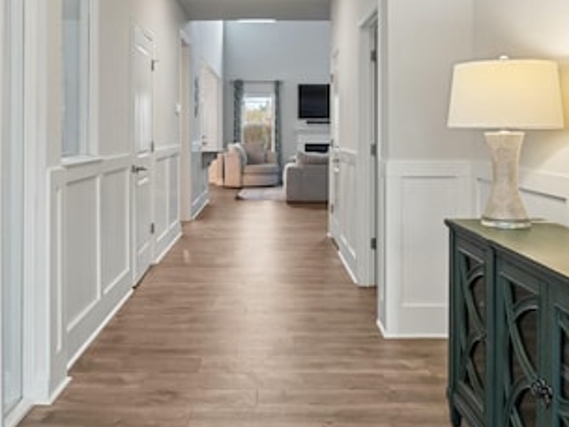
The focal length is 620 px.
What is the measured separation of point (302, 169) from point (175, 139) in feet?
11.5

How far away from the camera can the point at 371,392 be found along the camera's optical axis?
9.48 feet

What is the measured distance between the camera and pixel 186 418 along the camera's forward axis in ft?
8.57

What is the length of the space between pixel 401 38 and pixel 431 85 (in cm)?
32

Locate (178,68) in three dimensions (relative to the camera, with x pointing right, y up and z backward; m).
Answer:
(-1.22, 1.67, -6.91)

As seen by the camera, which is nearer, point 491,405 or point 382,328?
point 491,405

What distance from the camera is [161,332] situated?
3652mm

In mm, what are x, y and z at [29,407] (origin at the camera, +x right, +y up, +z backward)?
(-1077, -804, -2669)

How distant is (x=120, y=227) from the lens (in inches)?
166

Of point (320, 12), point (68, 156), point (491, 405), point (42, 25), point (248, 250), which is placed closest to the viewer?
point (491, 405)

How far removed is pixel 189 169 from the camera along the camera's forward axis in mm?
7964

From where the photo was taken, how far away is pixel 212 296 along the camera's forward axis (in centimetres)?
441

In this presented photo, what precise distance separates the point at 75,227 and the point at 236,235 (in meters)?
3.78

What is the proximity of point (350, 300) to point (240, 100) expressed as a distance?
33.2 feet

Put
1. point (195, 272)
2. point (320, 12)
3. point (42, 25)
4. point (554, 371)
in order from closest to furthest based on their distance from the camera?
point (554, 371) < point (42, 25) < point (195, 272) < point (320, 12)

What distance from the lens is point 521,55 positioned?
2809 mm

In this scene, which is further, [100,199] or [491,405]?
[100,199]

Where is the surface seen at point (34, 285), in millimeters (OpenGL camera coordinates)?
(-1075, -302, -2666)

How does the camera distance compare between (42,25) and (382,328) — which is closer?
(42,25)

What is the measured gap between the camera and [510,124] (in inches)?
86.9

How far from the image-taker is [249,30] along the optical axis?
44.5 feet

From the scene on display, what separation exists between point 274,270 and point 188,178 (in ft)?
9.90

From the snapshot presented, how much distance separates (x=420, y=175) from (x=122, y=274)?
212cm
